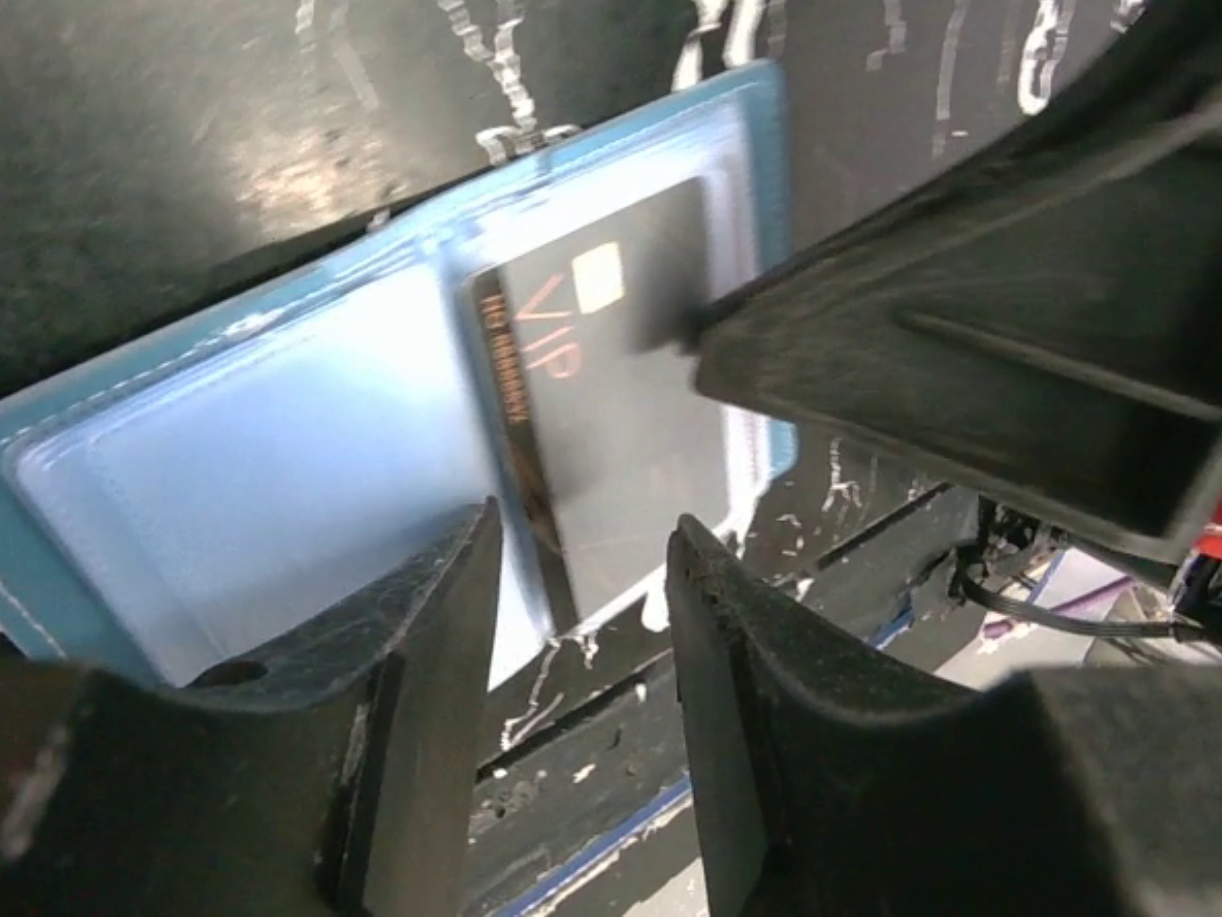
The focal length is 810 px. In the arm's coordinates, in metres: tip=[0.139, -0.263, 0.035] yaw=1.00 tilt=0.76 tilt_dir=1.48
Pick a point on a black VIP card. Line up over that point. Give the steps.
Black VIP card: pixel (612, 436)
Spot straight below the gripper: (539, 498)
Gap right in the picture ≈ 0.018 m
Gap up in the picture ≈ 0.007 m
Picture right, in the arm's axes = (cos(yaw), sin(yaw)) = (cos(1.00), sin(1.00)) = (0.540, 0.841)
Picture up, in the arm's axes = (-sin(yaw), cos(yaw)) = (-0.841, 0.540)
Move = gap right · picture right + gap up · picture up = 0.018 · (0.540, 0.841) + 0.007 · (-0.841, 0.540) = (0.004, 0.019) m
Goal = tip + move = (0.139, -0.263) + (0.004, 0.019) = (0.143, -0.244) m
Distance to move = √(0.004² + 0.019²) = 0.019 m
Lined up to begin with (within 0.02 m)? 0.019 < 0.02, so yes
